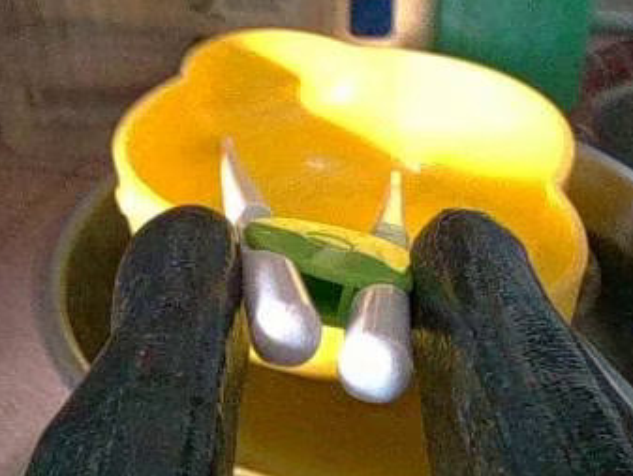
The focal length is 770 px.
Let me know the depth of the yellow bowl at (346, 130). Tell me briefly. The yellow bowl at (346, 130) sits 23.4 cm from the camera.
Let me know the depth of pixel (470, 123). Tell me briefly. Pixel (470, 123) sits 21.7 cm from the camera.
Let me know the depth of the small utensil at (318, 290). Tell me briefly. The small utensil at (318, 290) sits 10.3 cm from the camera.
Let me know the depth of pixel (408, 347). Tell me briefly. Pixel (408, 347) sits 9.3 cm from the camera.
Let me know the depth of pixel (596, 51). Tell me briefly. Pixel (596, 51) sits 37.2 cm from the camera.
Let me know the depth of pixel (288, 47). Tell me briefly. Pixel (288, 47) sits 23.5 cm from the camera.
